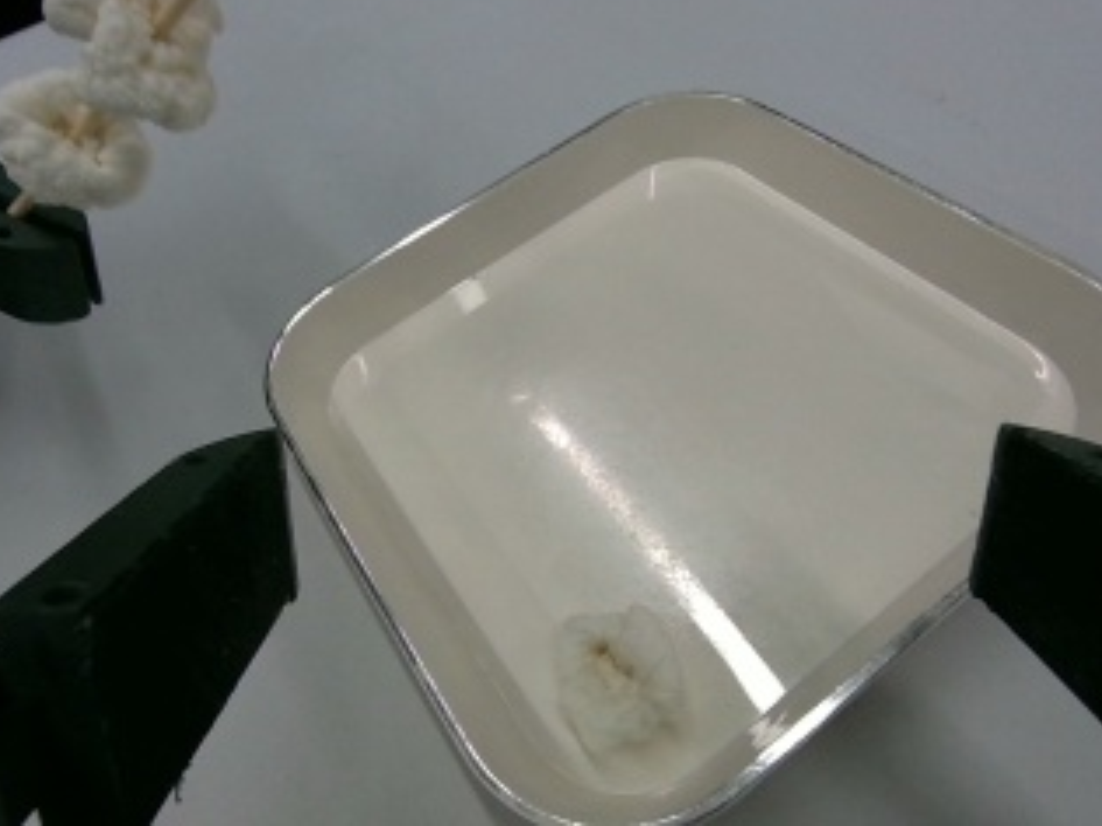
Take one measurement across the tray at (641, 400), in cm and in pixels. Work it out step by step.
Physical size ≈ 15.1 cm
Edges: (392, 632), (1010, 235)
Size in the image = √((1010 − 392)² + (632 − 235)²) = 735 px
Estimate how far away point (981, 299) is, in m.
0.169
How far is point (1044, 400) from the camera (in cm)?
15.5
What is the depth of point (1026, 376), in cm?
15.9
